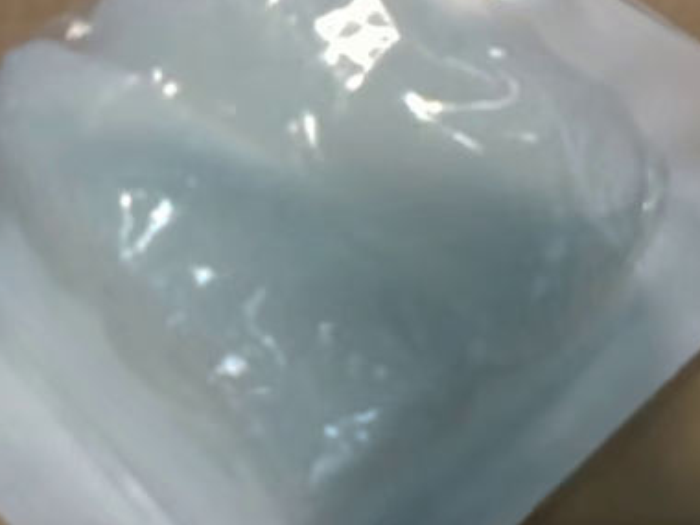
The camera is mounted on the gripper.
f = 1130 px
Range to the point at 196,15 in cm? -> 10.0 cm
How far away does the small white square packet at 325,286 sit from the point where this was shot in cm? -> 9.2 cm
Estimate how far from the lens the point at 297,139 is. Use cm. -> 9.5 cm
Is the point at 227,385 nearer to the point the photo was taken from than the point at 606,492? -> yes
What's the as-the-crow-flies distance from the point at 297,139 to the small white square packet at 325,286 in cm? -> 1.3 cm
